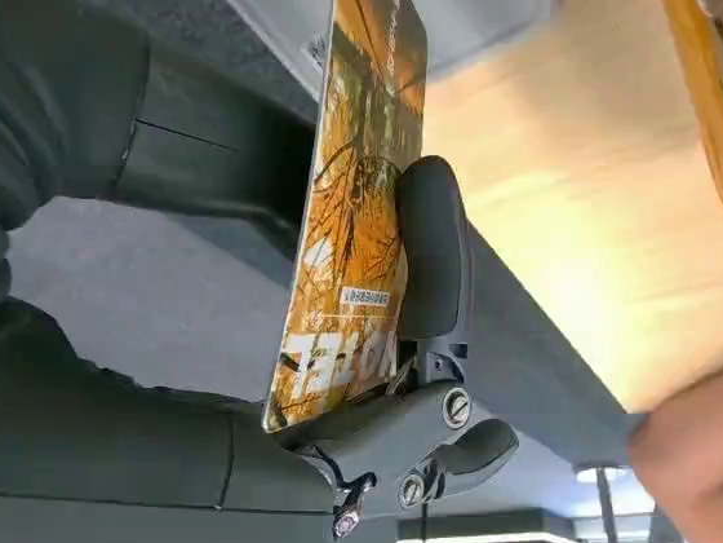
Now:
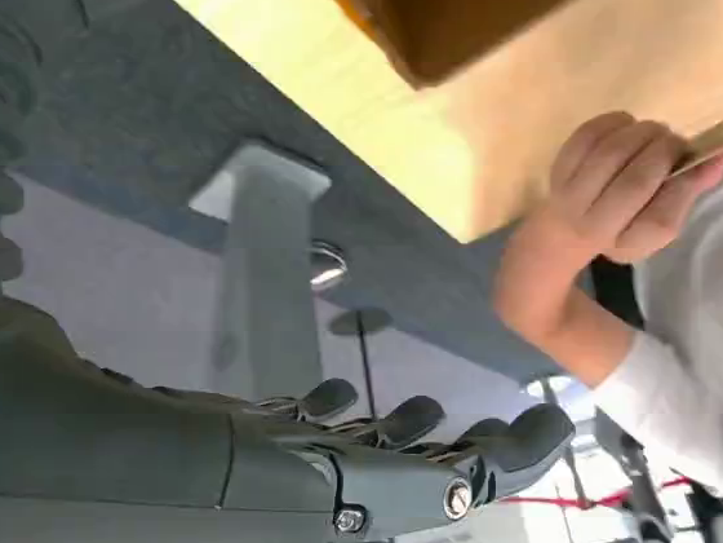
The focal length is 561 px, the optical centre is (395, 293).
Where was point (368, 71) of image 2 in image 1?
[619, 269]
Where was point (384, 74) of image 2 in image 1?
[635, 273]
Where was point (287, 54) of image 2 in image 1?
[538, 246]
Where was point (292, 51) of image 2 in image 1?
[546, 244]
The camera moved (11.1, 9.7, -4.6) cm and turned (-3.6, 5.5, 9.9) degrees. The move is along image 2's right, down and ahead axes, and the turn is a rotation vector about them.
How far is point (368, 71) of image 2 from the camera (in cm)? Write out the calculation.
Match in image 1: (619, 269)
Lens distortion: small
Corrected for the turn = (619, 269) rotated by (3.6, -5.5, -9.9) degrees = (550, 202)
Shift in x = 550 − 368 = 182 px
Pixels from centre = 550 − 395 = 155 px
Depth = (focal length × move right − pixels from centre × move ahead) ÷ shift = (561 × 11.1 − 155 × (-4.6)) ÷ 182 = (6227.1 − (-713)) ÷ 182 = 6940.1 ÷ 182 = 38.1 cm
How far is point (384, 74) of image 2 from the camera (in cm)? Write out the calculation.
Match in image 1: (635, 273)
Lens distortion: small
Corrected for the turn = (635, 273) rotated by (3.6, -5.5, -9.9) degrees = (565, 204)
Shift in x = 565 − 384 = 181 px
Pixels from centre = 565 − 395 = 170 px
Depth = (focal length × move right − pixels from centre × move ahead) ÷ shift = (561 × 11.1 − 170 × (-4.6)) ÷ 181 = (6227.1 − (-782)) ÷ 181 = 7009.1 ÷ 181 = 38.7 cm
